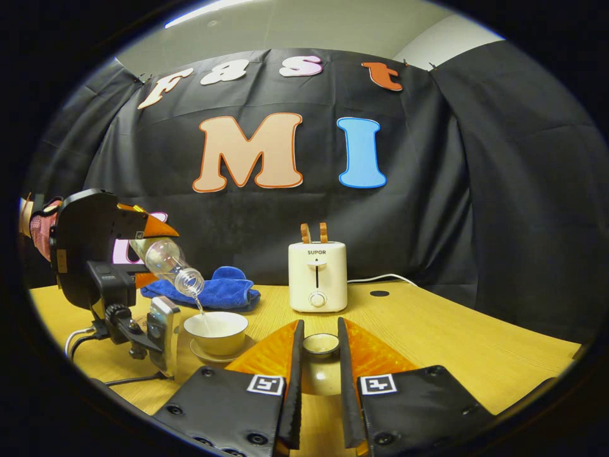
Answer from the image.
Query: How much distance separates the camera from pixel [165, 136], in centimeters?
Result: Approx. 62.6 centimeters.
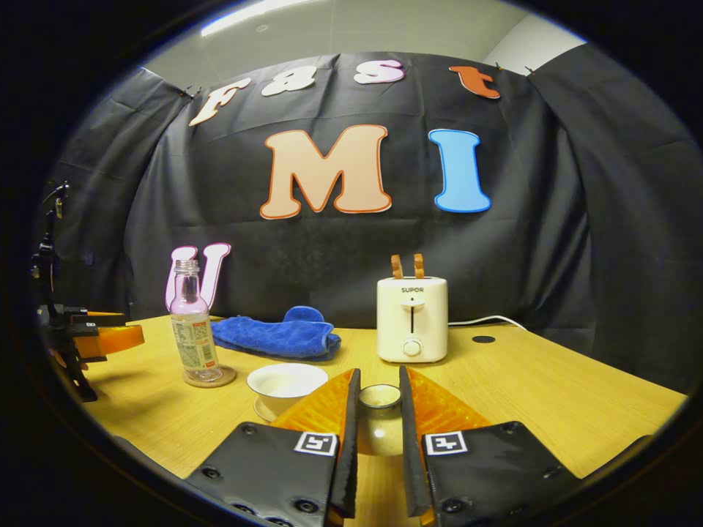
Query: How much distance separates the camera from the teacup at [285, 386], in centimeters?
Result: Approx. 23.1 centimeters.
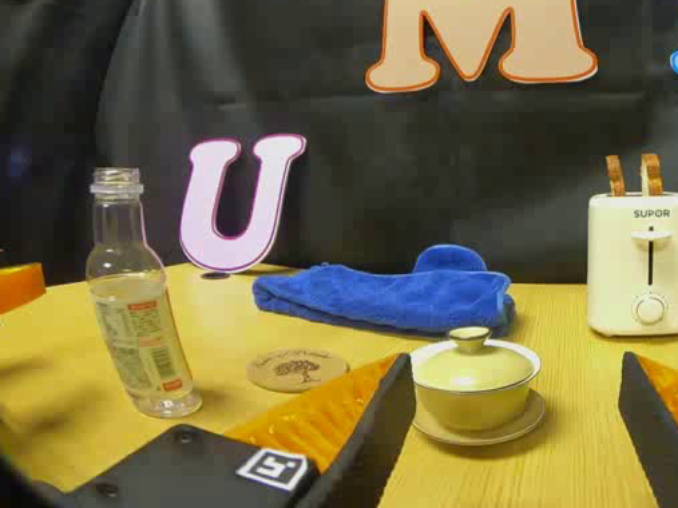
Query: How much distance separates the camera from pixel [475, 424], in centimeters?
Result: Approx. 25.1 centimeters.
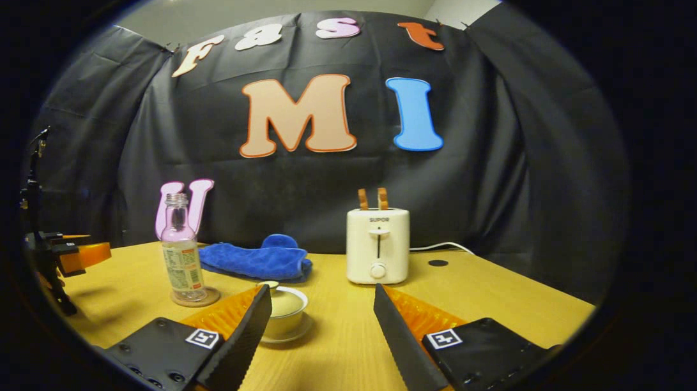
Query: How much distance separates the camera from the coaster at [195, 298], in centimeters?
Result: Approx. 23.1 centimeters.
